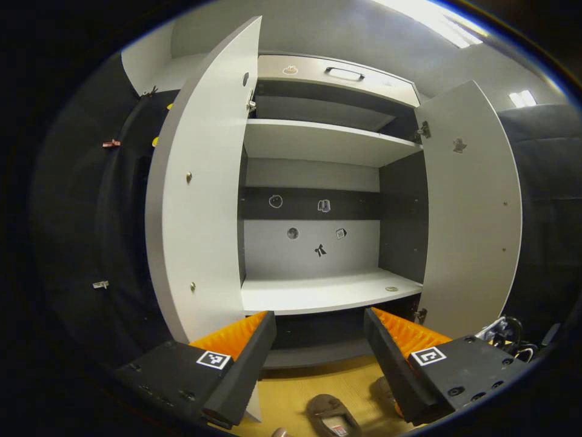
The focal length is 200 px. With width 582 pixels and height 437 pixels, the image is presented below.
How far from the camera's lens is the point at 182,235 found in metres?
0.14

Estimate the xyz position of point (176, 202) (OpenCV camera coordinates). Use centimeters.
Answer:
(-8.5, -1.4, 12.6)

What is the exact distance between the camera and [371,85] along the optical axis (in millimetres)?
420

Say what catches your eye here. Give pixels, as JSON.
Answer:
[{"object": "handle", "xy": [344, 74]}]

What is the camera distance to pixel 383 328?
10.2 cm

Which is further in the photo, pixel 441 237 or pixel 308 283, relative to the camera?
pixel 308 283

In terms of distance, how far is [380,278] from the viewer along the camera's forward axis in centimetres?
54.4

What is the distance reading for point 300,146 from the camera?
53.4 cm

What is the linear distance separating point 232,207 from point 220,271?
131 mm

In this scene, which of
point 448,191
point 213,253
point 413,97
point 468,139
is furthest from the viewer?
point 413,97

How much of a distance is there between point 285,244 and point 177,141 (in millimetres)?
557

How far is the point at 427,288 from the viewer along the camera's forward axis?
1.265 ft

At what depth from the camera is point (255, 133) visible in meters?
0.45

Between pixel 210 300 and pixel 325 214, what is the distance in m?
0.53

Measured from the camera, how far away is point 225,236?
28.0 centimetres

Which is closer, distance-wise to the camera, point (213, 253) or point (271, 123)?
point (213, 253)

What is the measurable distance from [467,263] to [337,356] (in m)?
0.41

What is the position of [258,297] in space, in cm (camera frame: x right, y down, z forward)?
(-8.4, 21.7, 43.3)
